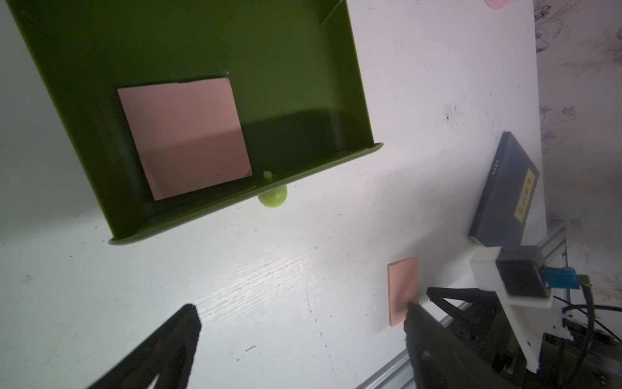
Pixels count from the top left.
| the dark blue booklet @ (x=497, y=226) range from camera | 0.367 m |
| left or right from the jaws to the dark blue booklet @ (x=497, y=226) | Right |
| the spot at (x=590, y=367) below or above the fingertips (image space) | Below |
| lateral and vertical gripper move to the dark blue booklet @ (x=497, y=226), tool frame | Right 0.320 m, down 0.126 m |
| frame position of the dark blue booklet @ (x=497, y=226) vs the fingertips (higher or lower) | Higher |
